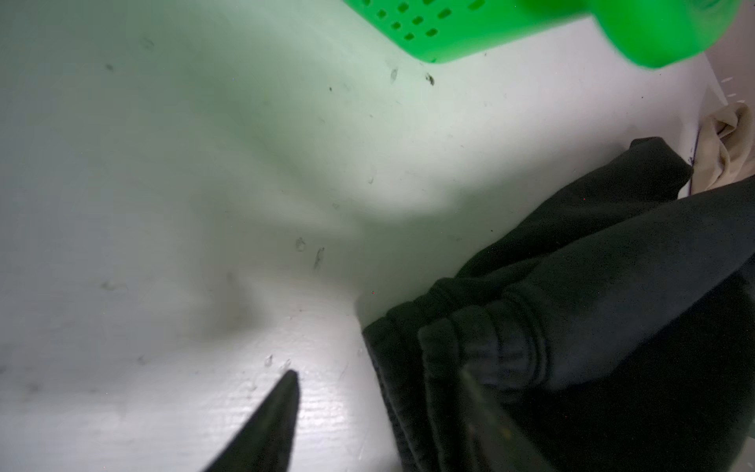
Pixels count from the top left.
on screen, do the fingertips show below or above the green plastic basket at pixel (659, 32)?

Below

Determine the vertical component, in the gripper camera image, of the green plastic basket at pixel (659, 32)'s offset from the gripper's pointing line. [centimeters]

up by 9.8

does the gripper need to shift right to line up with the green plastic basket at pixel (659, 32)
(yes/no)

Yes

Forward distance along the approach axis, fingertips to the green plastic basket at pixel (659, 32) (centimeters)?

0.9

